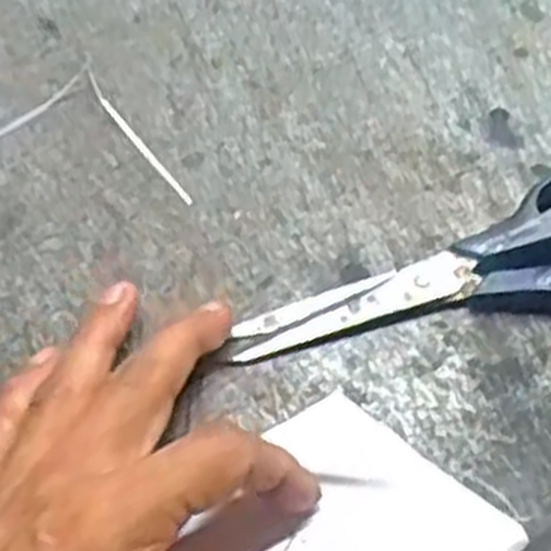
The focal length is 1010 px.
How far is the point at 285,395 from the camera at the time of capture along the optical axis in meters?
0.330

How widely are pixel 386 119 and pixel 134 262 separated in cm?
11.6

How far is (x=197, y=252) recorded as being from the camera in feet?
1.185

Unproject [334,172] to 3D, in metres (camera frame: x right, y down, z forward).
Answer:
(0.023, -0.039, 0.382)

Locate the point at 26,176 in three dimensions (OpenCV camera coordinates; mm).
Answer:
(-92, -36, 381)

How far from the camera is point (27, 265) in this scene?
0.359 m

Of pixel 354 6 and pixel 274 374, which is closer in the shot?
pixel 274 374

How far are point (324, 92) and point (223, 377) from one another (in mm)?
133

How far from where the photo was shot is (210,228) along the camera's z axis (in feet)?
1.205

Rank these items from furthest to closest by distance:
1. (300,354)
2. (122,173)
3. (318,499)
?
1. (122,173)
2. (300,354)
3. (318,499)

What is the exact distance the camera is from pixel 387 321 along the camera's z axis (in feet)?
1.133

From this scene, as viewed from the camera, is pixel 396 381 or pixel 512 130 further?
pixel 512 130

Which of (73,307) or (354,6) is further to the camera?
(354,6)

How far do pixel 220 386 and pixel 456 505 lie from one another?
0.086 metres

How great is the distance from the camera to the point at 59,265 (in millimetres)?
359

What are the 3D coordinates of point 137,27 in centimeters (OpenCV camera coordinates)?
(-5.6, -10.1, 42.2)

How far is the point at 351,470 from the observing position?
0.315m

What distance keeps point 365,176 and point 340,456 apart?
0.115 metres

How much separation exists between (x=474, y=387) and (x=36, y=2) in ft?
0.805

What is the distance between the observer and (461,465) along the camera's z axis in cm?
31.5

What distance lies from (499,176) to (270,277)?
9.8 cm

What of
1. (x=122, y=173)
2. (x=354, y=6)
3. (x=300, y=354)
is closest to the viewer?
(x=300, y=354)

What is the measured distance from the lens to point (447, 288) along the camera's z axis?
34.7cm
